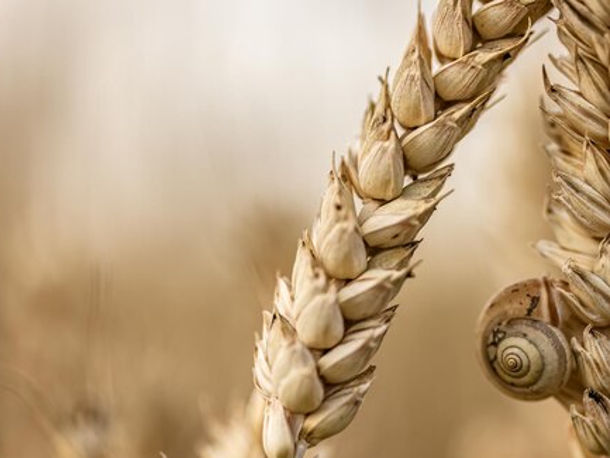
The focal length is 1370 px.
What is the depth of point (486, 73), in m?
0.13
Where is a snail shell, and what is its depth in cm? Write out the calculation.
Pixel: (524, 341)
Opposite edges: (516, 283), (534, 399)
Size in the image = √((534 - 516)² + (399 - 283)²) = 117 px
Physical size ≈ 1.2 cm
Distance = focal length · physical size / size in the image = 1370 · 1.2 / 117 = 14.1 cm
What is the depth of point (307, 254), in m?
0.13
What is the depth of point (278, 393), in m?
0.12
